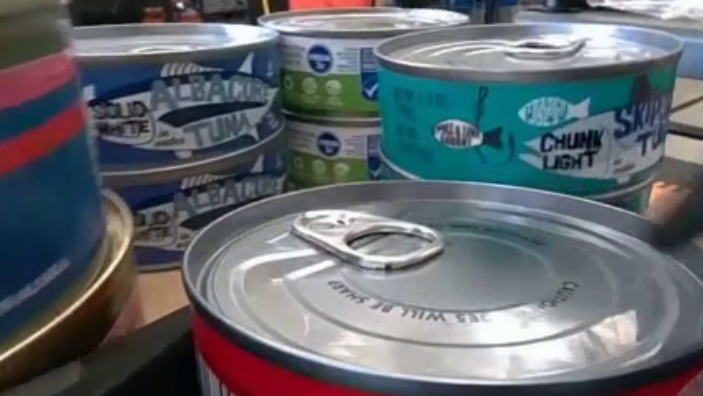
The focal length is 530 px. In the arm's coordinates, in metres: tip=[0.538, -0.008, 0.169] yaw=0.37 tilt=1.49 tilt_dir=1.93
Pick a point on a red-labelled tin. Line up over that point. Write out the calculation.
Red-labelled tin: pixel (455, 351)
Going straight down, the gripper lands at: (440, 314)
Error right in the image ≈ -0.003 m
Error up in the image ≈ -0.038 m
Image right, in the arm's axes = (cos(yaw), sin(yaw)) = (cos(0.37), sin(0.37)) = (0.932, 0.362)
Image up, in the arm's axes = (-sin(yaw), cos(yaw)) = (-0.362, 0.932)
Move = error right × image right + error up × image up = -0.003 × (0.932, 0.362) + (-0.038) × (-0.362, 0.932) = (0.011, -0.037) m
Goal = tip + move = (0.538, -0.008) + (0.011, -0.037) = (0.549, -0.045) m
Length of the move = √(0.011² + (-0.037)²) = 0.039 m
Lined up before the move (within 0.02 m)? 0.039 ≥ 0.02, so no
